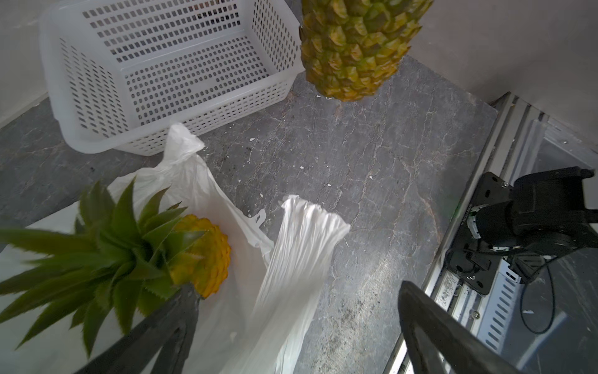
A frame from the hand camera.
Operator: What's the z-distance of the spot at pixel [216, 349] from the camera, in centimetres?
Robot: 28.1
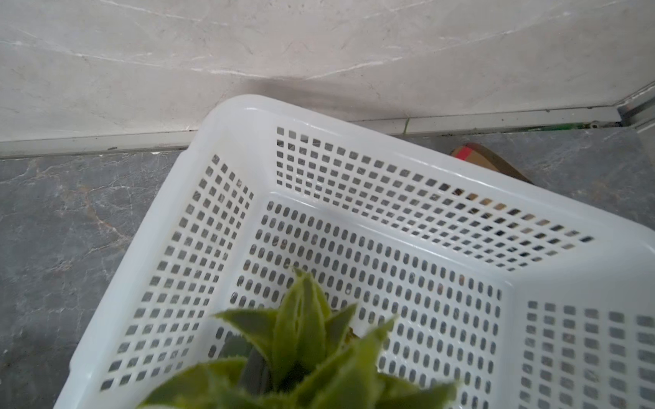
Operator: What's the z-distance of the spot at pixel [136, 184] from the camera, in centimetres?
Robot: 26.6
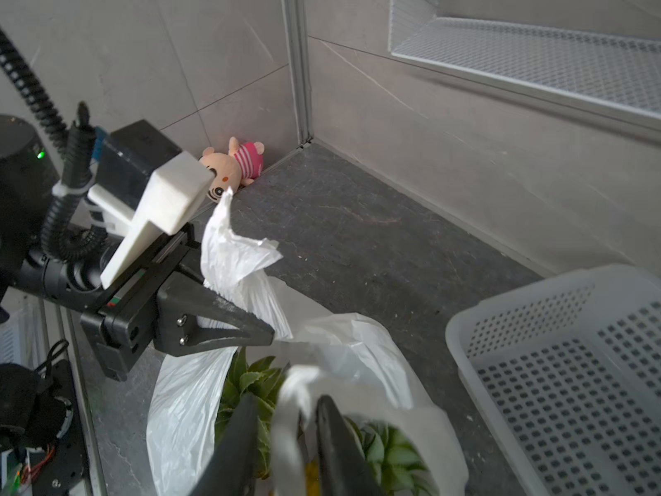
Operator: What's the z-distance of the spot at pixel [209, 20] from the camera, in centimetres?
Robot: 51.9
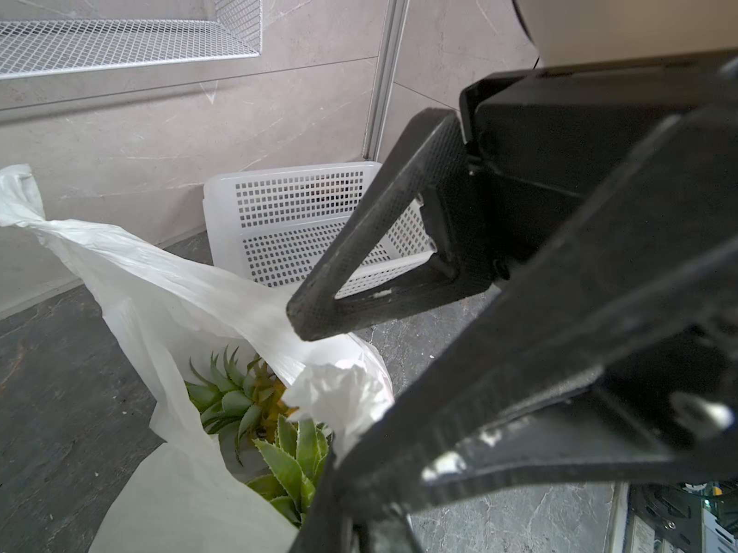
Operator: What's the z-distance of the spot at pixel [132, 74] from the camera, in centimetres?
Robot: 38.1
